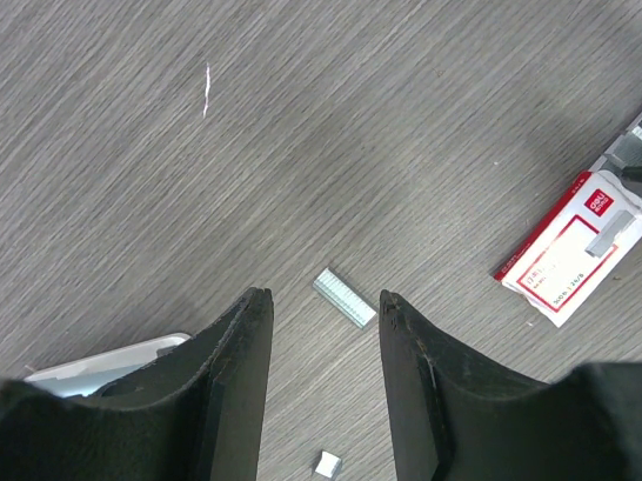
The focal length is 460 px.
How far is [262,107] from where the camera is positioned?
0.748 feet

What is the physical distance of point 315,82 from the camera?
0.224 m

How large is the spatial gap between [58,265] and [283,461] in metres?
0.166

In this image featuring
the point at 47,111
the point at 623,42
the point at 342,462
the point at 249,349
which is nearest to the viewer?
the point at 249,349

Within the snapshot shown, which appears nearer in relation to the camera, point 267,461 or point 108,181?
point 108,181

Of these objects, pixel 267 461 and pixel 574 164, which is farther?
pixel 267 461

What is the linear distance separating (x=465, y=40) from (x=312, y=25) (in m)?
0.073

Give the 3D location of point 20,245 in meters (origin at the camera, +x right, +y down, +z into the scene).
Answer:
(-0.162, 0.003, 0.252)

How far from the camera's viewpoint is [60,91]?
23.5 centimetres

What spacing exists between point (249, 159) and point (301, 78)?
47mm

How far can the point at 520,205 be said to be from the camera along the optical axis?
22.6 centimetres

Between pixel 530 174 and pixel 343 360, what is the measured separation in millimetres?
135

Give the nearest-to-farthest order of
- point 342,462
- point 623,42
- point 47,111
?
point 623,42 < point 47,111 < point 342,462

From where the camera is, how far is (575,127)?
0.218 m

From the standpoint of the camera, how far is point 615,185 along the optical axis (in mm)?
210

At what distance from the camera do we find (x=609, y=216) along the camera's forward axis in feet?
0.694

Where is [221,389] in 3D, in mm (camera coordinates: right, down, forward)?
(-17, 26, 80)

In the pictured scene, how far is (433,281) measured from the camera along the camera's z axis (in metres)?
0.236

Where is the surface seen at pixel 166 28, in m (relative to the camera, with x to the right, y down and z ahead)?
(-0.075, -0.103, 0.225)

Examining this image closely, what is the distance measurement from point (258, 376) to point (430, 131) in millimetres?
153

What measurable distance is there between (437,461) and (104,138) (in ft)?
0.750

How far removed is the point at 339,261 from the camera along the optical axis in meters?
0.239

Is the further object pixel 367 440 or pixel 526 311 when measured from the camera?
pixel 367 440
